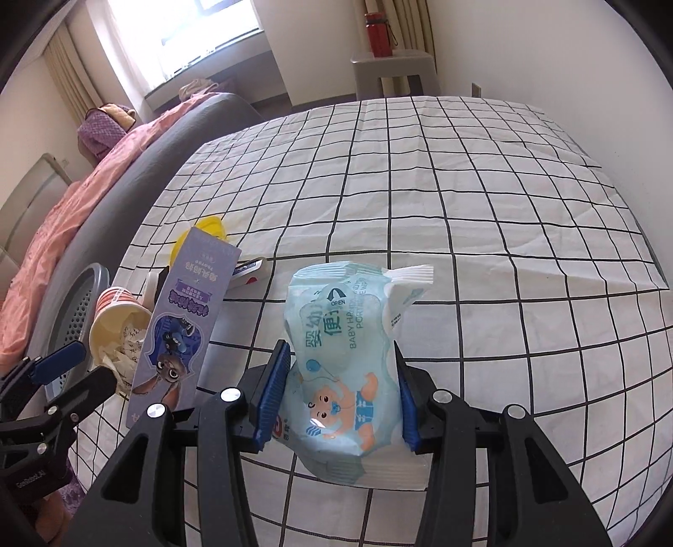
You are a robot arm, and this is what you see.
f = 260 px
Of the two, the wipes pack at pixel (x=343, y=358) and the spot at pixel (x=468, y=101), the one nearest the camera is the wipes pack at pixel (x=343, y=358).
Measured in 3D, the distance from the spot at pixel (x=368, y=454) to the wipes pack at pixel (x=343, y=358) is 3.8 cm.
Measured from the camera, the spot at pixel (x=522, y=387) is 11.6 cm away.
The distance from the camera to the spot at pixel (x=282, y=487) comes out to 11.6 cm.
